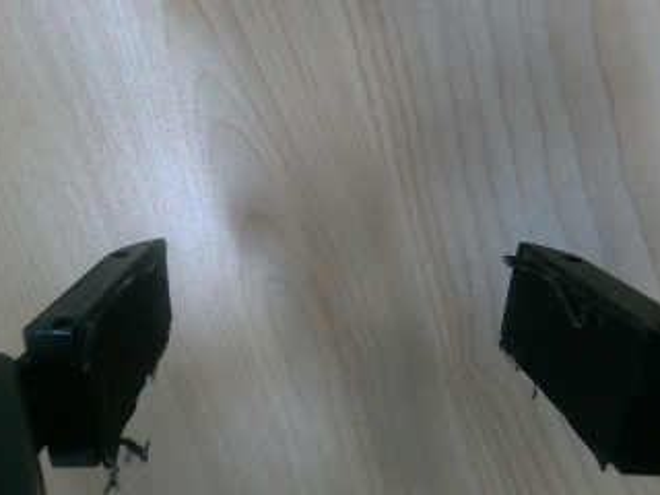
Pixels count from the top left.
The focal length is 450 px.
the spot at pixel (x=304, y=271) camera distance ... 14.6 centimeters.
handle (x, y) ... Not in frame.
